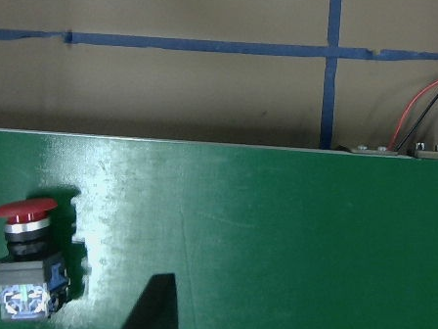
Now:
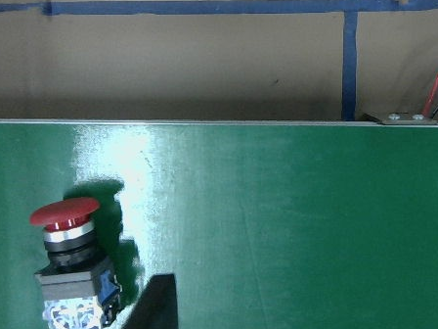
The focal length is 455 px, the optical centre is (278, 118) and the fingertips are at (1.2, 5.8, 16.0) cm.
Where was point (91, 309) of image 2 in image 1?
[40, 295]
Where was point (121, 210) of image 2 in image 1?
[76, 212]
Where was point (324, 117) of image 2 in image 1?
[301, 146]
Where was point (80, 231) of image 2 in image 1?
[37, 225]
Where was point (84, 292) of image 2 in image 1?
[35, 279]
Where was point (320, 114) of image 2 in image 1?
[300, 143]
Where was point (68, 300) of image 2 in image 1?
[21, 285]
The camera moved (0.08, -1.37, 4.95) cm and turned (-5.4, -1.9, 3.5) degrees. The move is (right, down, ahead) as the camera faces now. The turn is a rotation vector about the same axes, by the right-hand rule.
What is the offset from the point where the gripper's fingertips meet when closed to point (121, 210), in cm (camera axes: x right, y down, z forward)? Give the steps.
Match in image 1: (76, 212)
Lens distortion: small
Without the rotation = (76, 212) rotated by (5.4, 1.9, -3.5) degrees = (101, 178)
Shift in y = 178 - 210 = -32 px
Pixels from centre = 178 - 118 = 60 px
Depth = (focal length × move down - pixels from centre × move ahead) / shift = (455 × (-1.37) - 60 × 4.95) / (-32) = (-623.35 - 297) / (-32) = -920.35 / (-32) = 28.8 cm
Right of the camera = (x - centre x) × depth / focal length = (121 - 278) × 28.8 / 455 = -9.9 cm
Down from the camera = (y - centre y) × depth / focal length = (210 - 118) × 28.8 / 455 = 5.8 cm
From the fingertips = (right, down, depth) - fingertips = (-9.9, 5.8, 28.8) - (1.2, 5.8, 16.0) = (-11.1, 0.0, 12.8) cm
Between the fingers? no
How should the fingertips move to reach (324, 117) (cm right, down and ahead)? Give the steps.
Match in image 1: (301, 146)
Lens distortion: small
Without the rotation = (301, 146) rotated by (5.4, 1.9, -3.5) degrees = (316, 101)
Shift in y = 101 - 117 = -16 px
Pixels from centre = 101 - 118 = -17 px
Depth = (focal length × move down - pixels from centre × move ahead) / shift = (455 × (-1.37) - (-17) × 4.95) / (-16) = (-623.35 - (-84.15)) / (-16) = -539.2 / (-16) = 33.7 cm
Right of the camera = (x - centre x) × depth / focal length = (324 - 278) × 33.7 / 455 = 3.4 cm
Down from the camera = (y - centre y) × depth / focal length = (117 - 118) × 33.7 / 455 = -0.1 cm
From the fingertips = (right, down, depth) - fingertips = (3.4, -0.1, 33.7) - (1.2, 5.8, 16.0) = (2.2, -5.9, 17.7) cm
Between the fingers? no
